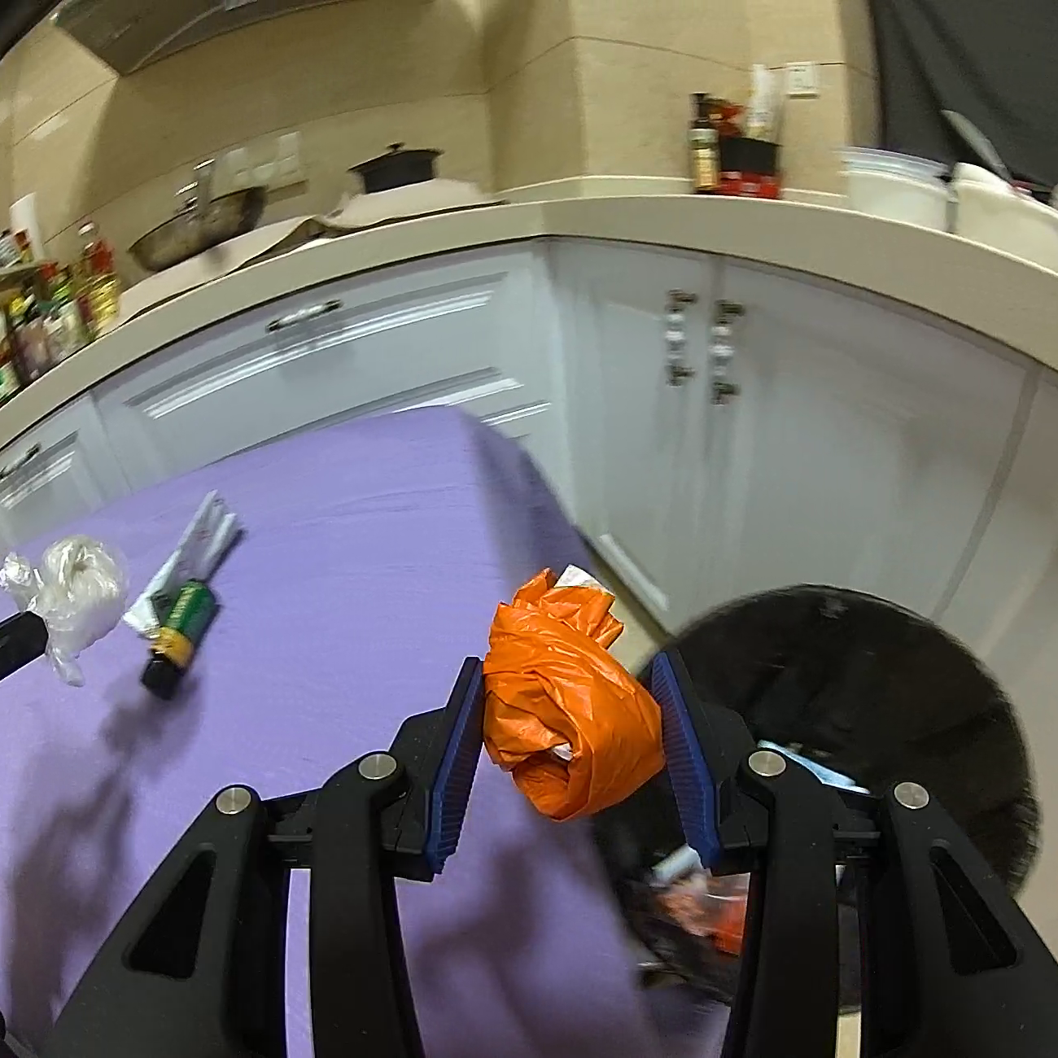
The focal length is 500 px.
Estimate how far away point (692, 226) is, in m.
0.427
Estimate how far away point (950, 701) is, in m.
0.261
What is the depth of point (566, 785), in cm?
9.7
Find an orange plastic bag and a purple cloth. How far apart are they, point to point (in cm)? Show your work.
Orange plastic bag: at (556, 688), depth ≈ 9.5 cm
Purple cloth: at (389, 531), depth ≈ 28.5 cm
Gap across the image ≈ 11.2 cm
Depth gap = 28.5 − 9.5 = 19.0 cm
Total distance = √(gap across the image² + depth gap²) = √(11.2² + 19.0²) = 22.1 cm
